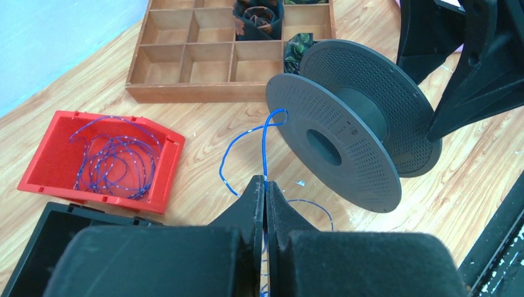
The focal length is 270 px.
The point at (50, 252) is 53 millimeters above the table.
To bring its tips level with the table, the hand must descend 248 millimeters.
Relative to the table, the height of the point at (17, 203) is 0 millimeters.
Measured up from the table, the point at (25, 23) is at 98 millimeters.
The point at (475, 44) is 256 millimeters above the table.
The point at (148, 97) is 19 millimeters above the table.
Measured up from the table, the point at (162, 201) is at 30 millimeters.
